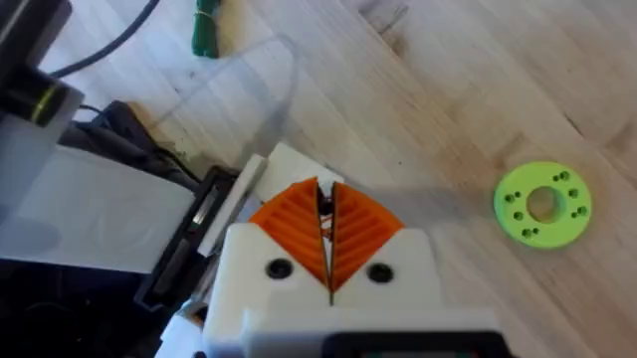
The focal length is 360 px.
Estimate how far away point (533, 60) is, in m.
0.390
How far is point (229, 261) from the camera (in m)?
0.139
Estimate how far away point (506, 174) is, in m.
0.387
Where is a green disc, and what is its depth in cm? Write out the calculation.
Position in the image: (549, 233)
Edge pixels: (542, 162), (542, 248)
Size in the image = 248 − 162 = 86 px
True size ≈ 8.6 cm
Depth = focal length × true size / size in the image = 360 × 8.6 / 86 = 36.0 cm
